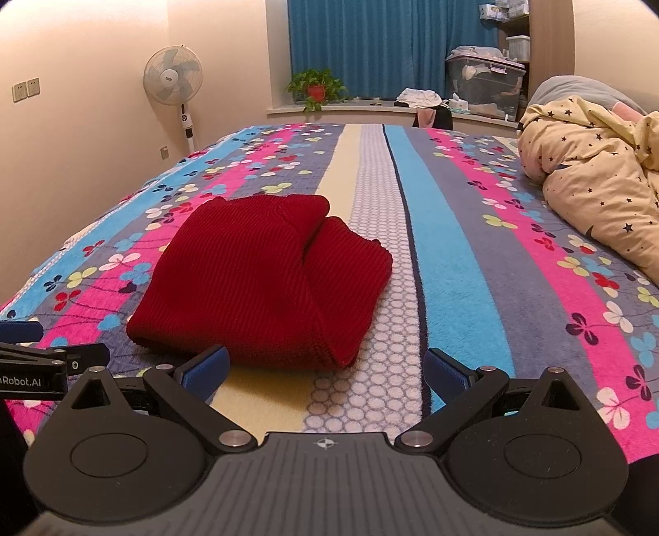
Q1. If I'm looking through this camera, how far away is point (182, 416)? I need it in m. Format: JSON
A1. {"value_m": 0.06}

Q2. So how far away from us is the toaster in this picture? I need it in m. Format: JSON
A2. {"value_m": null}

Q3. Give me the range from the camera to point (240, 24). I need it in m. Format: JSON
A3. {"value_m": 1.60}

Q4. Give the pixel coordinates of the standing fan. Format: JSON
A4. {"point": [175, 83]}

